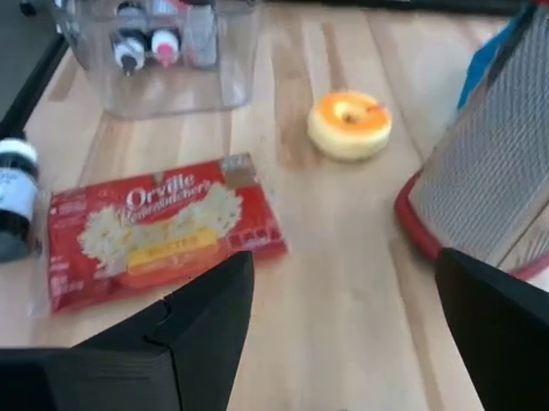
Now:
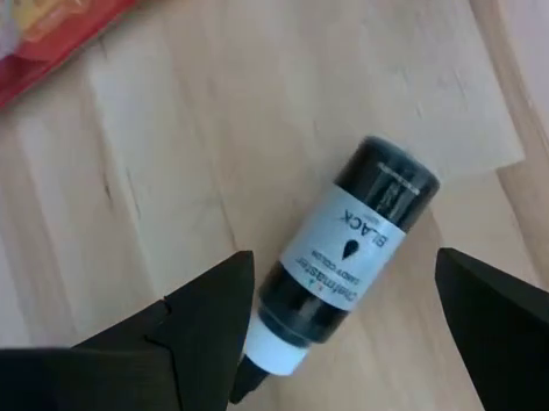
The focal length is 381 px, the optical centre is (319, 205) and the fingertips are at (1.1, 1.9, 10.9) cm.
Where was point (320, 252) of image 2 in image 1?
out of view
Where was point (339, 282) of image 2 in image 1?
out of view
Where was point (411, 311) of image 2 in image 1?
out of view
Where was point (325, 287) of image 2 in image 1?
out of view
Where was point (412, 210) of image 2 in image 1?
out of view
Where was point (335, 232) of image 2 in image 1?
out of view
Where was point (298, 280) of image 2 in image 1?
out of view
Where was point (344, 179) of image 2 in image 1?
out of view
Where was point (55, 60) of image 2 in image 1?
[139, 291]
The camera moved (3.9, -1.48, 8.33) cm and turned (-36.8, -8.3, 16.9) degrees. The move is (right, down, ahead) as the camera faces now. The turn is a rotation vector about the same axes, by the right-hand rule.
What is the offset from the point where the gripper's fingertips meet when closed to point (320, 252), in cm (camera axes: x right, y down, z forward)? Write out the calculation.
In image 1: out of view, so can't triangulate
Depth ≈ 14.1 cm
Right of the camera = (x - centre x) * depth / focal length = (320 - 319) * 14.1 / 381 = 0.0 cm
Down from the camera = (y - centre y) * depth / focal length = (252 - 205) * 14.1 / 381 = 1.7 cm
From the fingertips = (right, down, depth) - fingertips = (0.0, 1.7, 14.1) - (1.1, 1.9, 10.9) = (-1.1, -0.2, 3.2) cm
Between the fingers? no
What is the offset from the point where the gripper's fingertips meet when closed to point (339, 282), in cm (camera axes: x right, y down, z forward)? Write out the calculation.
In image 1: out of view, so can't triangulate
Depth ≈ 14.0 cm
Right of the camera = (x - centre x) * depth / focal length = (339 - 319) * 14.0 / 381 = 0.7 cm
Down from the camera = (y - centre y) * depth / focal length = (282 - 205) * 14.0 / 381 = 2.8 cm
From the fingertips = (right, down, depth) - fingertips = (0.7, 2.8, 14.0) - (1.1, 1.9, 10.9) = (-0.4, 0.9, 3.1) cm
Between the fingers? no
